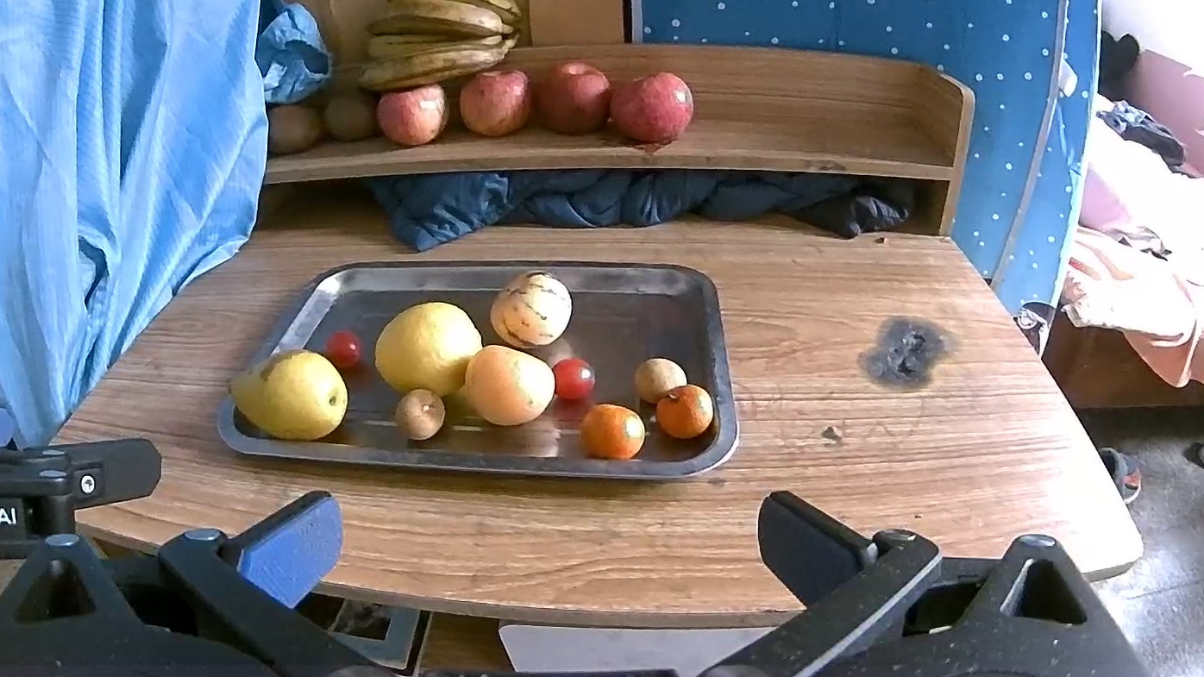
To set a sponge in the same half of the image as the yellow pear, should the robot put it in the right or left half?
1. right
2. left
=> 2. left
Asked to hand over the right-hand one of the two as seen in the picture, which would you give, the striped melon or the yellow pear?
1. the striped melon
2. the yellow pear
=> 1. the striped melon
